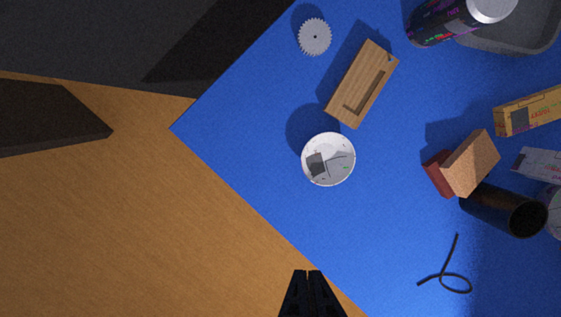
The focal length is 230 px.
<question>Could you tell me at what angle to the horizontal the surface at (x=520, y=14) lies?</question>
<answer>0°</answer>
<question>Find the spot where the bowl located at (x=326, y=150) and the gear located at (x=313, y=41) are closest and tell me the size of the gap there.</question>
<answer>121 millimeters</answer>
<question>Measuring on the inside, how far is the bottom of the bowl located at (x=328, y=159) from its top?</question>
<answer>23 millimeters</answer>
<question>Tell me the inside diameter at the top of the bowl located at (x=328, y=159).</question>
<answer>89 millimeters</answer>
